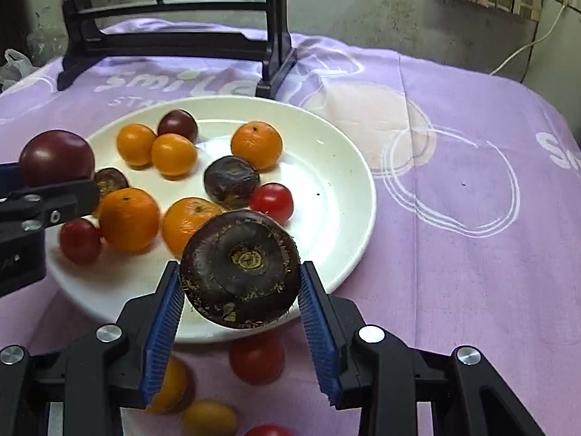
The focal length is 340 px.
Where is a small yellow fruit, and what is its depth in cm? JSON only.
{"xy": [210, 420], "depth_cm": 13.6}
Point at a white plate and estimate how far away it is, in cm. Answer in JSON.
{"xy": [338, 163], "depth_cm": 27.4}
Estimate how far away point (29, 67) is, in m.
1.021
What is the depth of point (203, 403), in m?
0.144
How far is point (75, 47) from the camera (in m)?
0.490
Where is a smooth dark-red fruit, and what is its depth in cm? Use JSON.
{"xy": [57, 157], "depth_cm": 14.5}
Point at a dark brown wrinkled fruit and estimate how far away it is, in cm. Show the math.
Position in the image: (240, 269)
Edge pixels: (181, 275), (299, 263)
Size in the image = √((299 - 181)² + (275 - 263)²) = 119 px
True size ≈ 4.1 cm
Depth = focal length × true size / size in the image = 340 × 4.1 / 119 = 11.7 cm
